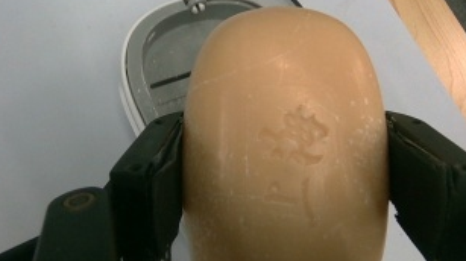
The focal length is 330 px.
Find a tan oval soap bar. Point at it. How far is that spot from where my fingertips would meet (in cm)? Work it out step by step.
Where the fingertips would meet: at (282, 135), depth ≈ 11.2 cm
Tan oval soap bar: at (286, 160), depth ≈ 7.5 cm
Forward = object depth − fingertip depth = 7.5 − 11.2 = -3.7 cm
Right of the fingertips ≈ -0.2 cm
Down from the fingertips ≈ 0.3 cm
Total distance = √(forward² + right² + down²) = √((-3.7)² + (-0.2)² + 0.3²) = 3.7 cm
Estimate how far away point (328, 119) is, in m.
0.078
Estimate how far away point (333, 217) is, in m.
0.075
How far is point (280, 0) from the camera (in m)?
0.161
